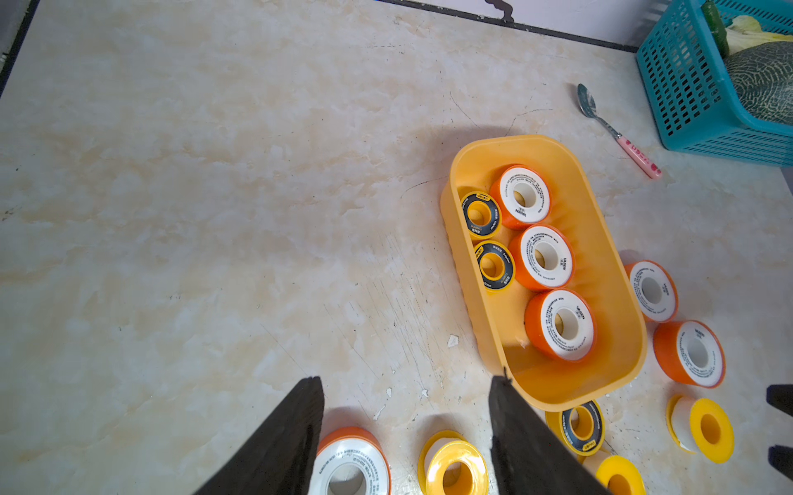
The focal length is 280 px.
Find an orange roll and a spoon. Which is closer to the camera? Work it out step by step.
Orange roll: at (518, 191), depth ≈ 34.2 cm
Spoon: at (651, 169), depth ≈ 40.4 cm
Compare the depths: 34.2 < 40.4
Closer to the camera: orange roll
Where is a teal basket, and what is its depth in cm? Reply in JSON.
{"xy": [706, 124], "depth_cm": 38.1}
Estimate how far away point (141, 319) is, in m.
0.240
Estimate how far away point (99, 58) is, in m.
0.292
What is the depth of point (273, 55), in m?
0.337
